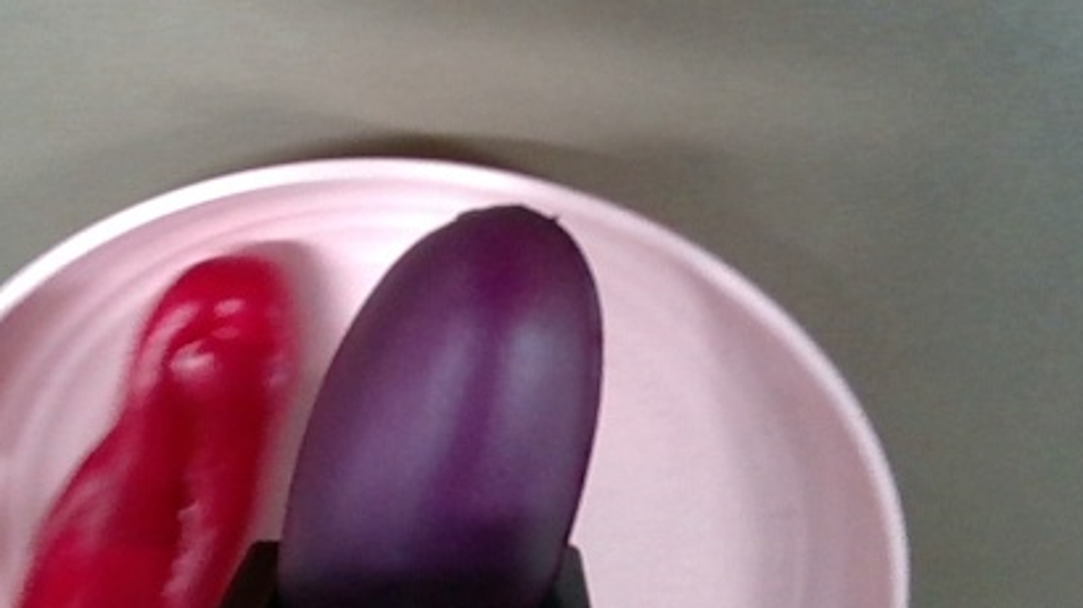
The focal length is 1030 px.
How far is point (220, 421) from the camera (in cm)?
17.9
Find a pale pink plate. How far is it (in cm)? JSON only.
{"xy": [759, 482], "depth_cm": 19.9}
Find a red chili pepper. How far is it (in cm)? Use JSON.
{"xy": [151, 482], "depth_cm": 18.1}
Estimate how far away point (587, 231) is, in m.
0.17
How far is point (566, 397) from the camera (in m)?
0.13
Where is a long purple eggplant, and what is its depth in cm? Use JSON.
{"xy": [429, 456], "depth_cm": 12.3}
